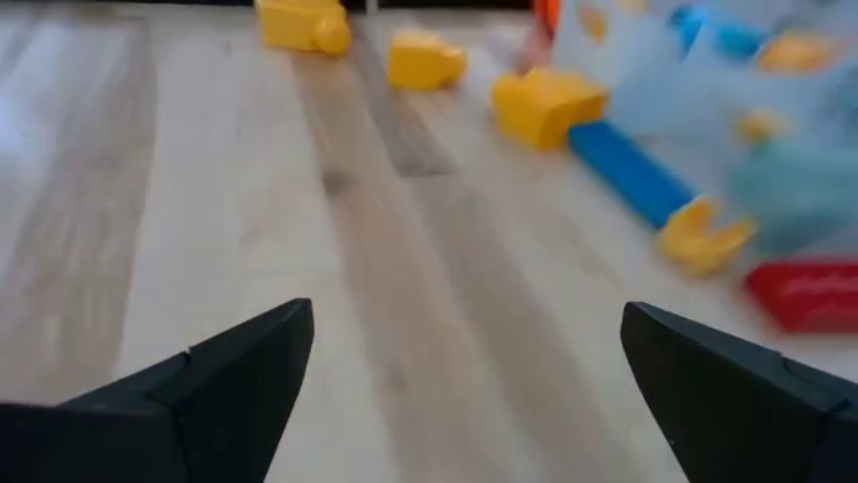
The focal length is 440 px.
Say whether the red block at 805,291 appears up or down from the long blue block at 637,169 in the image.
Answer: down
Quick one: left or right to back the gripper off from the long blue block at 637,169?
Answer: left
The red block at 805,291 is the destination. Which way should the long blue block at 637,169 be pushed: left or right?
Answer: right
